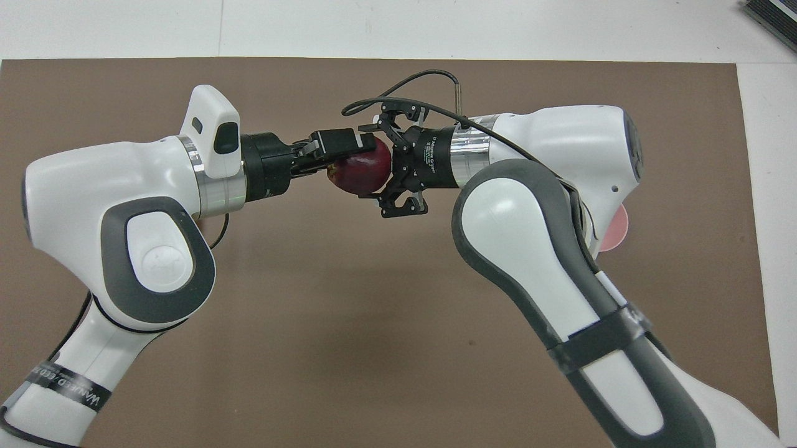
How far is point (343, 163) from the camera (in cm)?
53.5
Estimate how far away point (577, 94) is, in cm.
92.6
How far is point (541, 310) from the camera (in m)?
0.322
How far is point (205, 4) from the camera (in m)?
0.949
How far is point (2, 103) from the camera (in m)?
0.924
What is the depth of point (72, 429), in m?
0.391
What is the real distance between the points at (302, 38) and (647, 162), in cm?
78.6
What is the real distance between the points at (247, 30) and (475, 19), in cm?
50.5
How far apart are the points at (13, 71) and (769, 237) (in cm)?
165.2
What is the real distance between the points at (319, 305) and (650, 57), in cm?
88.9
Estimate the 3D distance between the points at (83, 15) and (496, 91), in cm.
93.1
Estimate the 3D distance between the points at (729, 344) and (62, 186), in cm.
109.9
